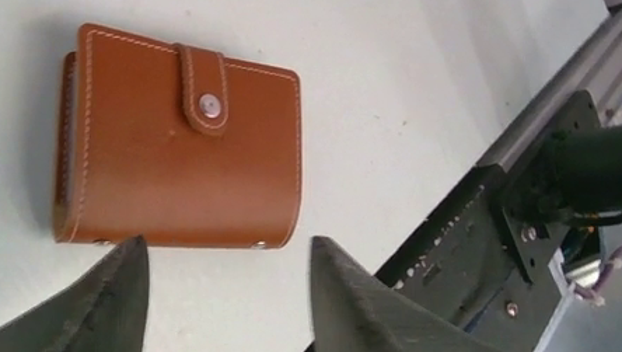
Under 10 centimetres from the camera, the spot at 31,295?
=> no
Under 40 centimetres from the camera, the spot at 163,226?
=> yes
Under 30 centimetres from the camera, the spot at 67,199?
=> yes
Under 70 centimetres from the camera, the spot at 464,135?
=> yes
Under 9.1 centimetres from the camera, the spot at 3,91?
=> no
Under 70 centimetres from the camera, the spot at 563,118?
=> yes
